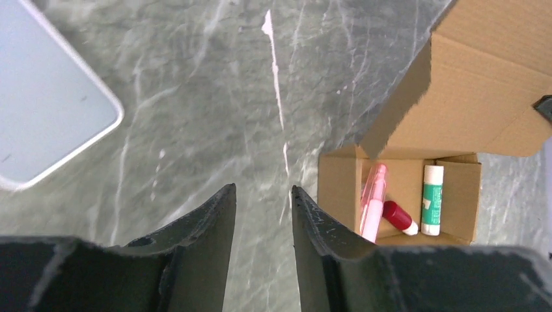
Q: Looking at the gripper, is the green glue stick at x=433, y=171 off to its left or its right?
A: Right
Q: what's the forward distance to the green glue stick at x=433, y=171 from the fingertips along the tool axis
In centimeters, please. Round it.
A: 11 centimeters
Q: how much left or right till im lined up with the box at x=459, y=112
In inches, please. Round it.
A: Right 6 inches
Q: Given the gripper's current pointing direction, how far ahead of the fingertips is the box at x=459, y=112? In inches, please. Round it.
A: 4 inches
